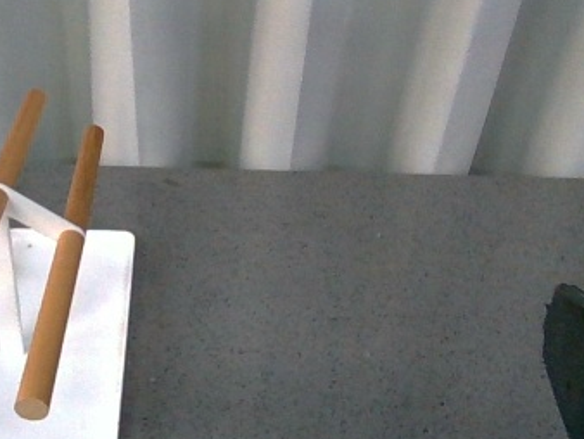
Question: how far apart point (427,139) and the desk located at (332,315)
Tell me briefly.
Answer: approx 9.8in

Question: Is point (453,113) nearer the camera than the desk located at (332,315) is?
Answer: No.

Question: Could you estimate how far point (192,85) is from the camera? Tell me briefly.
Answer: It's 25.4in away.

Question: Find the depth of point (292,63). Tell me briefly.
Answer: I'd say 24.4in.

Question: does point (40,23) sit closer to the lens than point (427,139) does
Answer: Yes.

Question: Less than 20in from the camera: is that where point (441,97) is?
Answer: No.

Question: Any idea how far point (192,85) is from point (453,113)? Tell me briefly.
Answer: The distance is about 9.7in.

